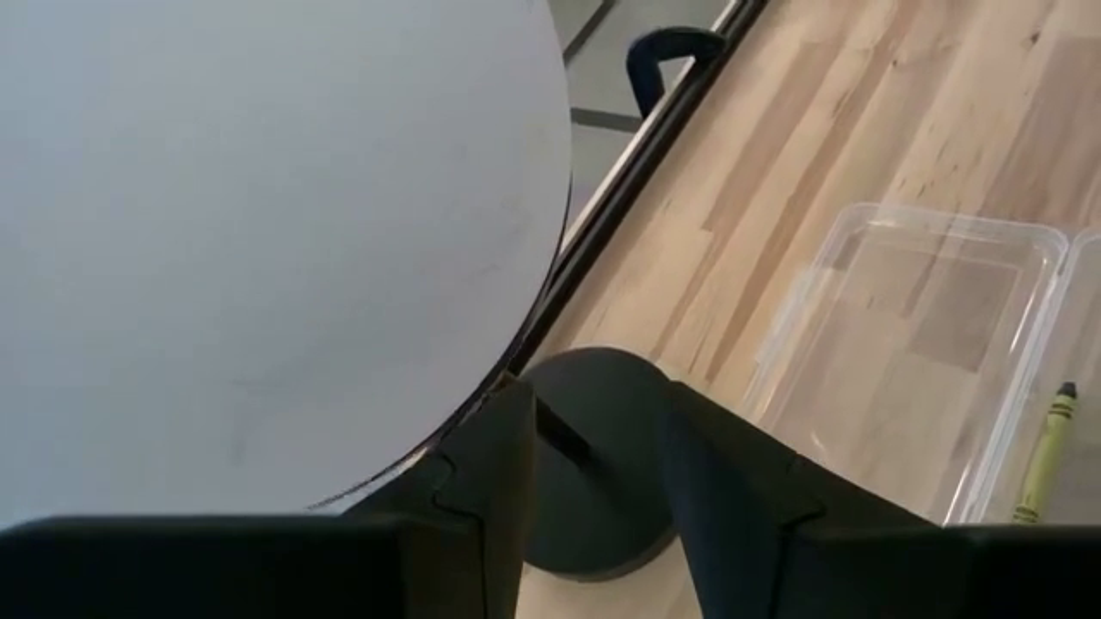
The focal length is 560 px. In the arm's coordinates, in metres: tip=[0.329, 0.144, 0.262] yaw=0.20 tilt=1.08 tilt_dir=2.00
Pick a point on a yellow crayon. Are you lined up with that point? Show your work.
Yellow crayon: at (1057, 422)
Where the gripper would land if lowered vertically: below the picture
Gap right in the picture ≈ 0.170 m
Gap up in the picture ≈ 0.086 m
Picture right, in the arm's axes = (cos(yaw), sin(yaw)) = (cos(0.20), sin(0.20)) = (0.980, 0.199)
Picture up, in the arm's axes = (-sin(yaw), cos(yaw)) = (-0.199, 0.980)
Move = gap right × picture right + gap up × picture up = 0.170 × (0.980, 0.199) + 0.086 × (-0.199, 0.980) = (0.149, 0.118) m
Goal = tip + move = (0.329, 0.144) + (0.149, 0.118) = (0.478, 0.262) m
Length of the move = √(0.149² + 0.118²) = 0.190 m
Lined up (within 0.02 m)? 0.190 ≥ 0.02, so no
